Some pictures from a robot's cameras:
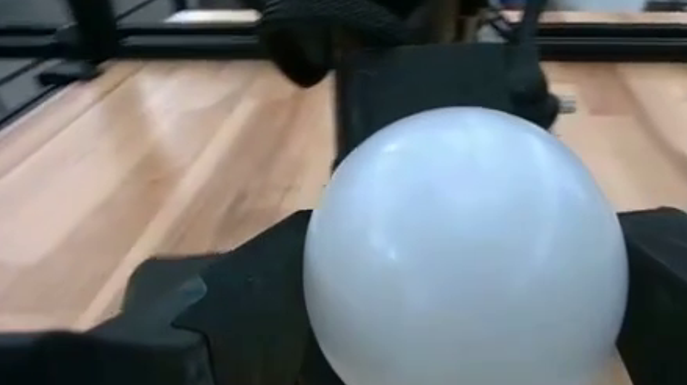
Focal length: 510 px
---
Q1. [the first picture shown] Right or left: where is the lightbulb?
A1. right

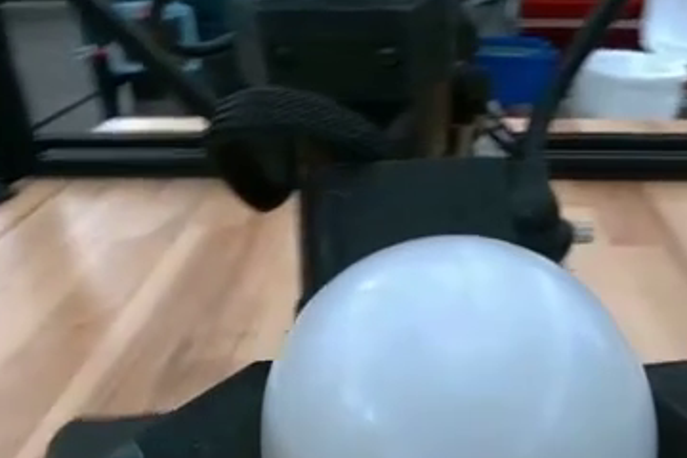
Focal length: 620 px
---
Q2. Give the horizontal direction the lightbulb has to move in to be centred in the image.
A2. left

